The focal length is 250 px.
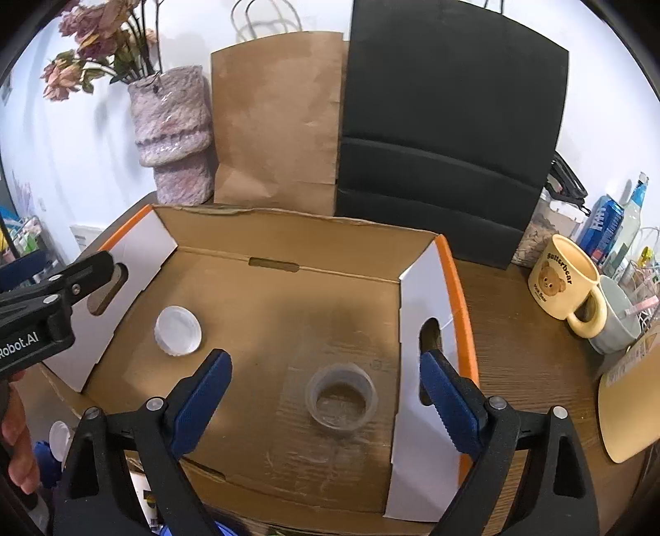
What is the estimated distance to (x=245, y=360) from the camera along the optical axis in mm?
193

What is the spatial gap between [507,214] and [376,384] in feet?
0.824

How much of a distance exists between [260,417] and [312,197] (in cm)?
27.5

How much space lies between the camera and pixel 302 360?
0.645 ft

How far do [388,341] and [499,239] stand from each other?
20.8 centimetres

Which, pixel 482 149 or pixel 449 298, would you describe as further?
pixel 482 149

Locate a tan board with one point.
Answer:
(631, 400)

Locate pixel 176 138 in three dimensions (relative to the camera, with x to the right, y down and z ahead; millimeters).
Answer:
(-215, -201, 275)

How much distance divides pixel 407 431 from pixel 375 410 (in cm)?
3.0

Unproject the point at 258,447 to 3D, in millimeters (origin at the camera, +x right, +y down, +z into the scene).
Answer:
(-47, 117, 143)

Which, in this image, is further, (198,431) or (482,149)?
(482,149)

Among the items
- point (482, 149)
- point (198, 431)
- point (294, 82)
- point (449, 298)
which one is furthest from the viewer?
point (294, 82)

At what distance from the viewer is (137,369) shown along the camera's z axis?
0.170 meters

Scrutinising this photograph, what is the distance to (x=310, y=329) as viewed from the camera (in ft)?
0.717

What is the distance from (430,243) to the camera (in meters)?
0.222

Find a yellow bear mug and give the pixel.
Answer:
(565,280)

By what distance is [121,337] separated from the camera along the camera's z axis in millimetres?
189

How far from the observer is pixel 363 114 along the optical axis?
22.1 cm

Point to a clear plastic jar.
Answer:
(341, 398)

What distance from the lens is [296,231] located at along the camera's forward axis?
0.243 meters
